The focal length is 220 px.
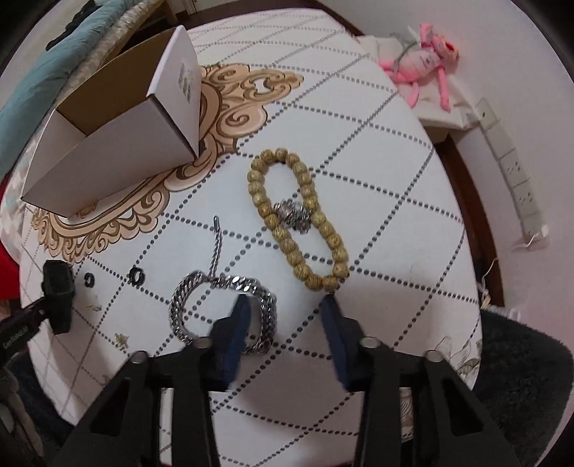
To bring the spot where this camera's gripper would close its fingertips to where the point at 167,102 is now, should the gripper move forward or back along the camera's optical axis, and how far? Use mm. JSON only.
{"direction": "back", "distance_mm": 34}

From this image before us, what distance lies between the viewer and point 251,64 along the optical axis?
0.169 m

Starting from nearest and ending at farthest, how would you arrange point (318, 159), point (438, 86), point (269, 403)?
point (269, 403) → point (318, 159) → point (438, 86)

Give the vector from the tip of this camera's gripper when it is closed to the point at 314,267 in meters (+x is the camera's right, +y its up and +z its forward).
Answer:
(0.016, 0.023, 0.002)

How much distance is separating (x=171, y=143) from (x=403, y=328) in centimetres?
19.4

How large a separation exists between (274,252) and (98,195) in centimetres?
16.9

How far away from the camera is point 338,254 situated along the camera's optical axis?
127 mm

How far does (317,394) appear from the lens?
11.6cm

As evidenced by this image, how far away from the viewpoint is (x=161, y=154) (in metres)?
0.128

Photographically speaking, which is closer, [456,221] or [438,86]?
[456,221]

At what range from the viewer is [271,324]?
0.409ft

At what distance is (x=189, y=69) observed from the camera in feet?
0.418

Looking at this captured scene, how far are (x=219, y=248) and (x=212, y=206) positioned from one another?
1.16 inches

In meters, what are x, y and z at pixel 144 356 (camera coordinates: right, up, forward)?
(-0.052, -0.042, 0.063)

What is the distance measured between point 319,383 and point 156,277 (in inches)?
5.05

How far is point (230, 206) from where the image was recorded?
140 millimetres

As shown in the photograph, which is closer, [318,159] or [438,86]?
[318,159]

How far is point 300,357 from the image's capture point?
0.121 meters

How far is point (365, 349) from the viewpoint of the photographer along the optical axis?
0.070 metres

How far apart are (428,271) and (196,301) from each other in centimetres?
15.4

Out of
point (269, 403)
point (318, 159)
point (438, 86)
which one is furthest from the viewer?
point (438, 86)

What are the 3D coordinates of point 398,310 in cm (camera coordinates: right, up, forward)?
(7.2, -4.2, 12.3)

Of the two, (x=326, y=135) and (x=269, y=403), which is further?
(x=326, y=135)

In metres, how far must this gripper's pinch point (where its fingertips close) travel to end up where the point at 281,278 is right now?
0.017

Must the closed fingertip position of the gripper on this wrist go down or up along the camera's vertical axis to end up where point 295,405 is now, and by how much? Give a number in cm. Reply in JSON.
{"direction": "down", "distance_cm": 6.7}

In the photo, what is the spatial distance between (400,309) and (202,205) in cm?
14.8

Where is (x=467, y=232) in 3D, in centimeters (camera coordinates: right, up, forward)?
(61.2, 3.9, 55.2)
